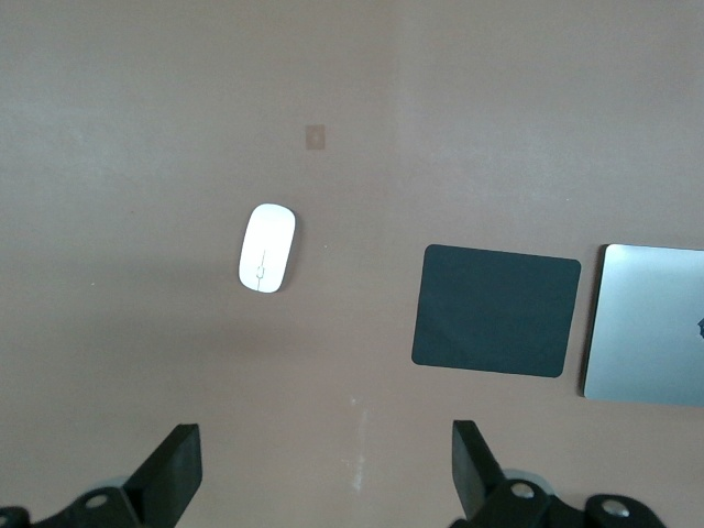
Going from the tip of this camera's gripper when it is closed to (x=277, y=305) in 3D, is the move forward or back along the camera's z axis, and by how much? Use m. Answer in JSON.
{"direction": "forward", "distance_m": 0.396}

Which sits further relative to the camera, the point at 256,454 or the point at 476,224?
the point at 256,454

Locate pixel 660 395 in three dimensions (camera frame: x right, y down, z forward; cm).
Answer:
(41.8, 17.4, 57.9)

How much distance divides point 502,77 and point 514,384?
39.9 centimetres

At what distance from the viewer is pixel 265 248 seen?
0.53 m

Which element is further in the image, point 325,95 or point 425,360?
point 425,360

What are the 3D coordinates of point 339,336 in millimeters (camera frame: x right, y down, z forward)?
(-21, 89, 566)

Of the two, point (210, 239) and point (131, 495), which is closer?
point (131, 495)

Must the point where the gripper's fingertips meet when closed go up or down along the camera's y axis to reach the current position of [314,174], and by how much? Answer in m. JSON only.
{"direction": "up", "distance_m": 0.181}

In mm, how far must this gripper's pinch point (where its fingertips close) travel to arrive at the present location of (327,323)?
401

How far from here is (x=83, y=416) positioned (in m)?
0.58

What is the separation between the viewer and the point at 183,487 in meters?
0.14

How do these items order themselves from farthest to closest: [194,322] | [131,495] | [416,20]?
[194,322], [416,20], [131,495]

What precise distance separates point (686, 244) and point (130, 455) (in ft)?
2.63

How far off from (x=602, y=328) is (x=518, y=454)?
20.9cm

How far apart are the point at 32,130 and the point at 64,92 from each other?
62mm

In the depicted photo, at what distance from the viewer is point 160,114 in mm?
525

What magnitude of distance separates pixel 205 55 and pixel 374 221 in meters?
0.29

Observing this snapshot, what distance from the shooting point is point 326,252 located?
55.1 cm

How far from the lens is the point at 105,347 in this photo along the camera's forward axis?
566mm

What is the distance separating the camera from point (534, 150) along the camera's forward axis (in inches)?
21.06

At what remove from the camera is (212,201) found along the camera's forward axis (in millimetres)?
541

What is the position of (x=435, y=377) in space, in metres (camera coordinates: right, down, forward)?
(0.107, 0.147, 0.575)

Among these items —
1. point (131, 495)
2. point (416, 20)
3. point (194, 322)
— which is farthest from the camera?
point (194, 322)

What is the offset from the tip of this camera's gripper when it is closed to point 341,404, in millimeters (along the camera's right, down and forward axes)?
(-9, 122, 415)

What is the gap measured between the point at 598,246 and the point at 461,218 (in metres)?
0.19

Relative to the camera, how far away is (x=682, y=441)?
23.27 inches
